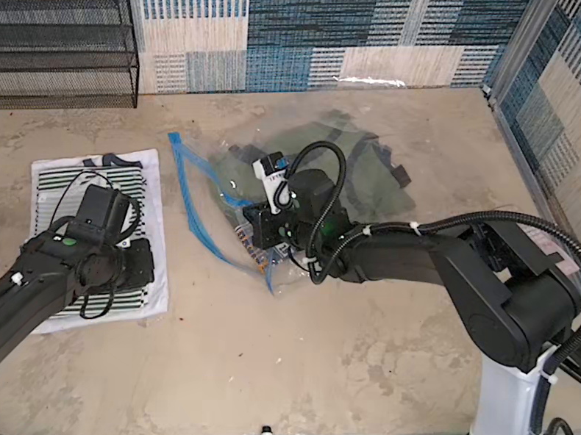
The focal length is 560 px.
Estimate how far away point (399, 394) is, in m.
0.839
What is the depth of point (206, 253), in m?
0.981
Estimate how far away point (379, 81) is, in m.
1.245
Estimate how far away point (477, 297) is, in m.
0.516
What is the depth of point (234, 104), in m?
1.228
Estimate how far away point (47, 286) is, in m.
0.573
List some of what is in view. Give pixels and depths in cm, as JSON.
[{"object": "black mesh shelf rack", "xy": [18, 25], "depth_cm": 112.2}]
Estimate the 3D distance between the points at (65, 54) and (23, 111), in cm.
16.5
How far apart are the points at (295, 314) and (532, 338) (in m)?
0.452
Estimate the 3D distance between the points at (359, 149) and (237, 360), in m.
0.477
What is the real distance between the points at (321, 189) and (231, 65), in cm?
51.7
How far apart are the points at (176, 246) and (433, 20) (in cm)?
68.7
